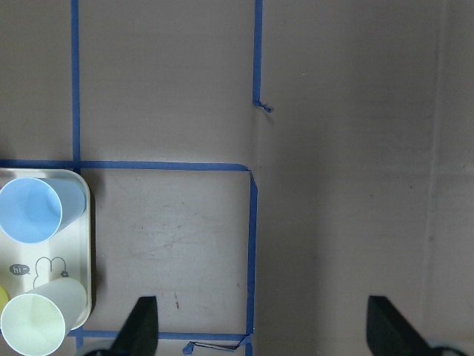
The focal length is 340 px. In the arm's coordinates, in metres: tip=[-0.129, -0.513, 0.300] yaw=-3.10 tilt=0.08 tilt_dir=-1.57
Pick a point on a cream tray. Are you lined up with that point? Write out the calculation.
Cream tray: pixel (84, 245)
Going straight down, the gripper lands at: (249, 213)
Offset right in the image: about -0.228 m
Offset up in the image: about -0.042 m
Image right, in the arm's axes = (cos(yaw), sin(yaw)) = (cos(-3.10), sin(-3.10)) = (-0.999, -0.042)
Image up, in the arm's axes = (-sin(yaw), cos(yaw)) = (0.042, -0.999)
Move = offset right * image right + offset up * image up = -0.228 * (-0.999, -0.042) + (-0.042) * (0.042, -0.999) = (0.226, 0.052) m
Target = tip + move = (-0.129, -0.513) + (0.226, 0.052) = (0.097, -0.461) m
Distance to move = sqrt(0.226^2 + 0.052^2) = 0.232 m
Lined up (within 0.02 m)? 0.232 >= 0.02, so no
